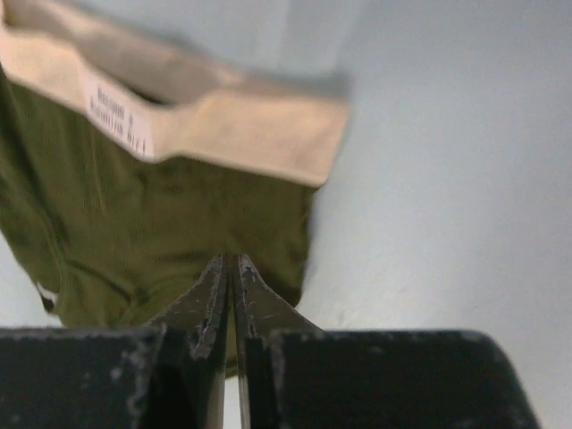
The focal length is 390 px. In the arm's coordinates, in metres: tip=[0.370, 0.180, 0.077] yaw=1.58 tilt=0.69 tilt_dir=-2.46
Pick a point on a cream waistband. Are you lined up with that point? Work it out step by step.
Cream waistband: pixel (240, 122)
Spot straight below the gripper: (283, 212)
Error right in the picture ≈ -0.025 m
Error up in the picture ≈ 0.044 m
Picture right, in the arm's axes = (cos(yaw), sin(yaw)) = (cos(1.58), sin(1.58)) = (-0.009, 1.000)
Picture up, in the arm's axes = (-sin(yaw), cos(yaw)) = (-1.000, -0.009)
Move = error right × picture right + error up × picture up = -0.025 × (-0.009, 1.000) + 0.044 × (-1.000, -0.009) = (-0.044, -0.025) m
Target = tip + move = (0.370, 0.180) + (-0.044, -0.025) = (0.326, 0.155) m
Length of the move = √((-0.044)² + (-0.025)²) = 0.051 m
Lined up (within 0.02 m)? 0.051 ≥ 0.02, so no
